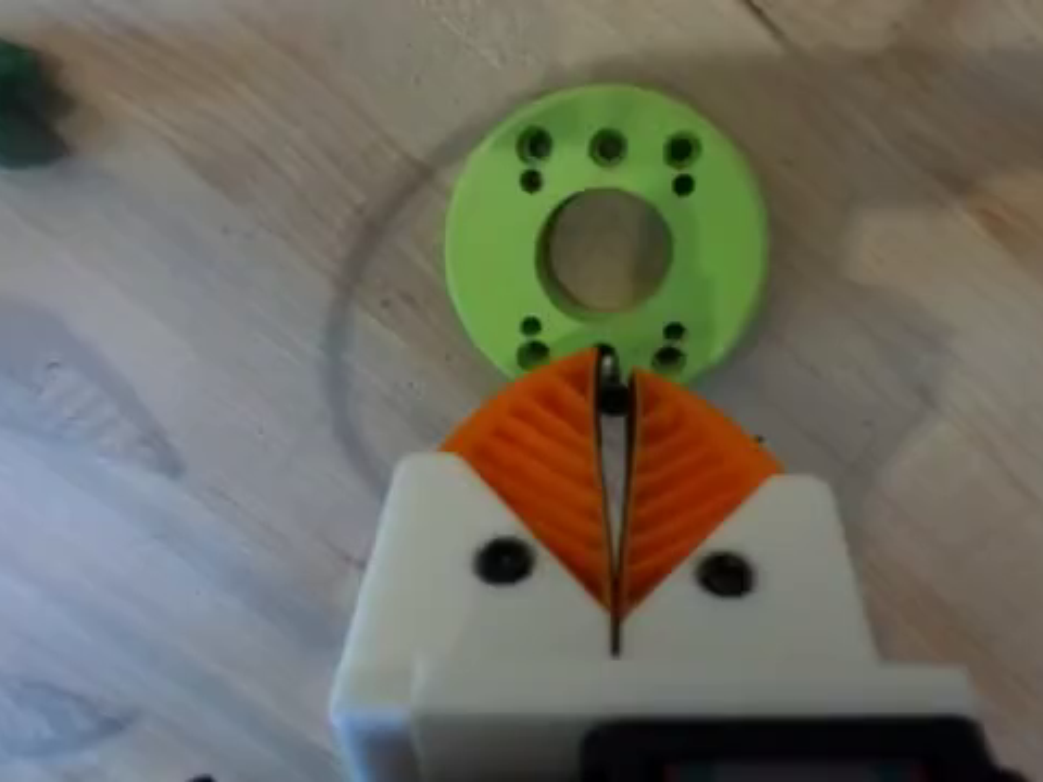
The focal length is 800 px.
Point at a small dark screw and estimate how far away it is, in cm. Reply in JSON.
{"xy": [505, 561], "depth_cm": 14.3}
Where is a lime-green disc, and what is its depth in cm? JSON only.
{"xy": [607, 137], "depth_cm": 22.0}
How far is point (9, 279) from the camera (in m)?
0.25
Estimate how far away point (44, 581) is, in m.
0.28
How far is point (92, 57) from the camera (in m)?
0.23
